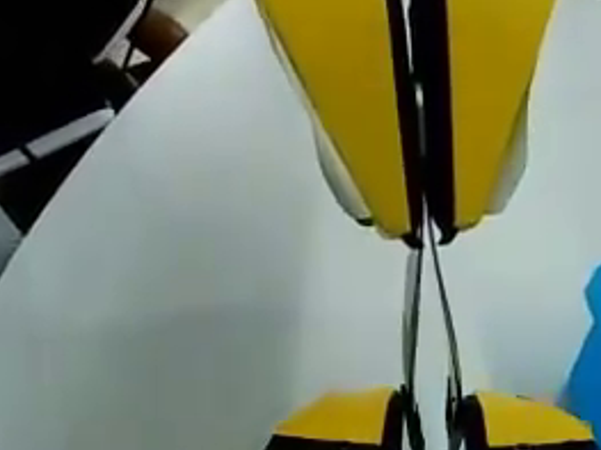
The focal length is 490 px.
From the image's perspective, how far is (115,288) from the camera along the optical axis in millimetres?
211

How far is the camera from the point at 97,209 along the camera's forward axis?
25.8cm

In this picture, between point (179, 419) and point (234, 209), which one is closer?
point (179, 419)

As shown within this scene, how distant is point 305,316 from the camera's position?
190mm

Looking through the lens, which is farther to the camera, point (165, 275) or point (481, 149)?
point (165, 275)

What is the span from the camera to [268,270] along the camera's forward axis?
212mm

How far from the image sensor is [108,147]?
0.31m

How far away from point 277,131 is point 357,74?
246 millimetres

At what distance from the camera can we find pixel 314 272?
0.21 meters

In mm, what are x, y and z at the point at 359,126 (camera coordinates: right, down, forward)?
(8, -13, 63)

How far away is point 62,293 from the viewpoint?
21.0cm

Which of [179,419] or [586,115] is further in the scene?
[586,115]

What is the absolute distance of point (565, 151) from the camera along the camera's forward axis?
10.16 inches

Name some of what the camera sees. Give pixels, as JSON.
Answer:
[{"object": "tweezers", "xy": [410, 318]}]

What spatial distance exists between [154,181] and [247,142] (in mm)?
64

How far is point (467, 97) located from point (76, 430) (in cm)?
17.3

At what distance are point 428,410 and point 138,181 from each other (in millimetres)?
203

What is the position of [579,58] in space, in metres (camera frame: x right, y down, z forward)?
(0.256, -0.157, 0.378)
